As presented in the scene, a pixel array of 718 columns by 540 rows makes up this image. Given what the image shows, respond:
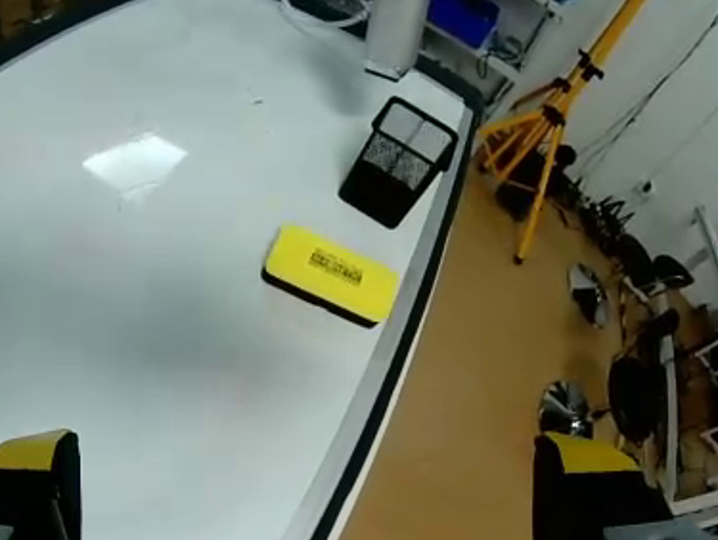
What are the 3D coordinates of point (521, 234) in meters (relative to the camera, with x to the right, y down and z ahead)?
(0.831, -0.175, 1.933)

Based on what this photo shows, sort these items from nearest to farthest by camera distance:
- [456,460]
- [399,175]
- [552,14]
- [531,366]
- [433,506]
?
[399,175], [433,506], [456,460], [531,366], [552,14]

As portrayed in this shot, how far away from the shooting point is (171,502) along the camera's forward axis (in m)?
0.214

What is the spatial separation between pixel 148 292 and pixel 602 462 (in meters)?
0.304

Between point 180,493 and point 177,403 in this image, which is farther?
point 177,403

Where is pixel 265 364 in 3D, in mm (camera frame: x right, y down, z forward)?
(-70, 72, 294)

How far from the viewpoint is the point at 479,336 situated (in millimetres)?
1478

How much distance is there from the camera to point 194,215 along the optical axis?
13.14 inches

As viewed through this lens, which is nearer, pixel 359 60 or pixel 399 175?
pixel 399 175

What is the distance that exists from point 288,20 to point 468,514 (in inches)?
54.81

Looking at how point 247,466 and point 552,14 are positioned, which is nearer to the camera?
point 247,466

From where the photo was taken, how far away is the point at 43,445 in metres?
0.066

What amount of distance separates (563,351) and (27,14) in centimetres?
326.8

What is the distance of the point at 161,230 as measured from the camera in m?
0.313

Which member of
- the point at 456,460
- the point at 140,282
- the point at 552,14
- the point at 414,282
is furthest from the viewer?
the point at 552,14

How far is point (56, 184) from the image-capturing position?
287 millimetres

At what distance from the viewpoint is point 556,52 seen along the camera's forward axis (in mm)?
1853

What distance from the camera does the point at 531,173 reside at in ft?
6.228

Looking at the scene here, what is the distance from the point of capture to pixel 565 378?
5.140 ft

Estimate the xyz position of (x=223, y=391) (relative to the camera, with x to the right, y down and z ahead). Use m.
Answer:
(-0.096, 0.088, 0.270)

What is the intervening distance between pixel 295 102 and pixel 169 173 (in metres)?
0.203

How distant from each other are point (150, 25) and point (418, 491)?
1.300 meters

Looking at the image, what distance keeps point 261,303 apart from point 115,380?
131 mm
